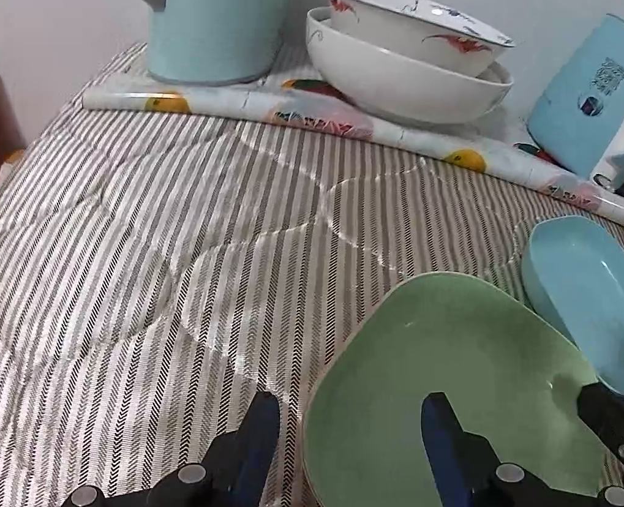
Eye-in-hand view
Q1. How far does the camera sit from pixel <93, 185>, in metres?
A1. 0.228 m

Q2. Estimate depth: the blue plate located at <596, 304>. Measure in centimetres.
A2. 23.3 cm

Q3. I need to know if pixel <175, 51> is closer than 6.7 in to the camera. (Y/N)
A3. N

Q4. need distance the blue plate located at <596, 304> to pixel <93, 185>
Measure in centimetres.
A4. 38.3 cm

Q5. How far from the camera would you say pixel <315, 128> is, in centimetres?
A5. 28.6 cm

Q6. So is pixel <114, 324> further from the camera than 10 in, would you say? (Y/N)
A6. N

